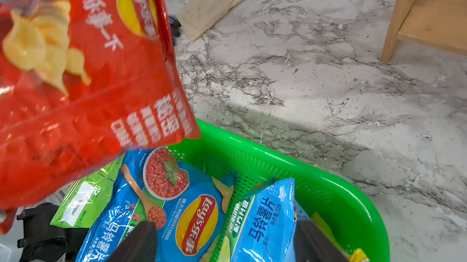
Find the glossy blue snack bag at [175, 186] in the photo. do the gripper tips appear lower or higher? lower
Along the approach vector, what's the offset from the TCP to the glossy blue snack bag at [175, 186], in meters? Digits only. 0.157
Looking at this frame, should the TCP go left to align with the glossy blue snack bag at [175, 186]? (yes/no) yes
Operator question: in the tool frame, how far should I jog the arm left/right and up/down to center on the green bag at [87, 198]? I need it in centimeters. left 18.5, then down 15.0
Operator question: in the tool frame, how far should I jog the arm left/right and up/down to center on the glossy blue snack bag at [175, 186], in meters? left 0.060, then down 0.127
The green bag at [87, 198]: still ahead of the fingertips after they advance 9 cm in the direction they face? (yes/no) yes
